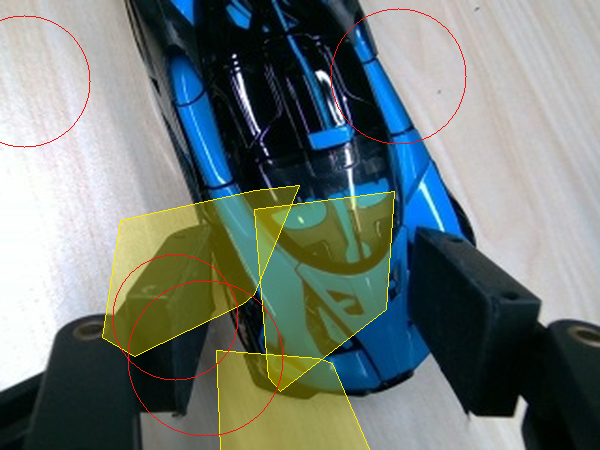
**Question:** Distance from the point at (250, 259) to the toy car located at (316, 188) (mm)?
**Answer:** 20 mm

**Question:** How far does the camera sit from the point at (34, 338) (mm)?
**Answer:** 96 mm

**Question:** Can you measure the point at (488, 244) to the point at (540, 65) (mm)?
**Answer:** 98 mm

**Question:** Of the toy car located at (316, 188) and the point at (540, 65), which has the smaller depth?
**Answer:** The toy car located at (316, 188)

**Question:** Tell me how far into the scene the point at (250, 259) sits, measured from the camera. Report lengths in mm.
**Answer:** 85 mm

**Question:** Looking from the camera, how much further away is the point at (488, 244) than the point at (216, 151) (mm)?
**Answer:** 65 mm

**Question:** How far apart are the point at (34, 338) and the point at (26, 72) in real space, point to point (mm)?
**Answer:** 76 mm

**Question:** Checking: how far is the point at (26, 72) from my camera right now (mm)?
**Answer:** 113 mm

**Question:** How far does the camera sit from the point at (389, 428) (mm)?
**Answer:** 120 mm

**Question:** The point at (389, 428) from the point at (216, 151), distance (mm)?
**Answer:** 93 mm

